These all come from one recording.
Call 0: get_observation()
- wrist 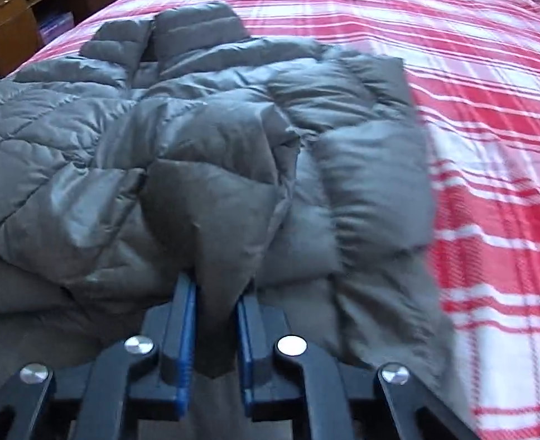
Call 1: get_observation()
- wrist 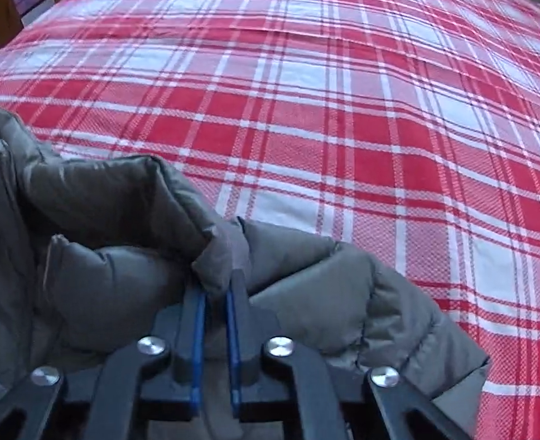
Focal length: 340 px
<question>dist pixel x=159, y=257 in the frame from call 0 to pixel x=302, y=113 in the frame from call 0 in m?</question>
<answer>approximately 0.133 metres</answer>
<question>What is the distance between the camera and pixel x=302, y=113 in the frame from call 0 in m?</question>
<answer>approximately 0.214 metres</answer>
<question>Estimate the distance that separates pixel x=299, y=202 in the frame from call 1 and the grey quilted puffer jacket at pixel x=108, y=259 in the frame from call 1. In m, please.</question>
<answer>approximately 0.136 metres</answer>
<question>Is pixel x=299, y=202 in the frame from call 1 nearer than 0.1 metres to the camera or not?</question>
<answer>no</answer>
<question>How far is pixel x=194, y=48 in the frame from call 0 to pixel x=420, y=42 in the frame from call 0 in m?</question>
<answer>approximately 0.283 metres</answer>
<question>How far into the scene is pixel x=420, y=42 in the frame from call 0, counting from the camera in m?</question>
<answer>approximately 0.363 metres</answer>
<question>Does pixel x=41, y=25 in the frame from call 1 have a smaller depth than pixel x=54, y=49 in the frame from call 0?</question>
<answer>yes</answer>
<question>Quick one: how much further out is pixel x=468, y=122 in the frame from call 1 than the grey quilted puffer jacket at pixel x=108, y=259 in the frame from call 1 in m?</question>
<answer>approximately 0.165 metres</answer>
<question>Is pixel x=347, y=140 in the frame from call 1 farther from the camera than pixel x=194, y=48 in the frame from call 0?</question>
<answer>no</answer>
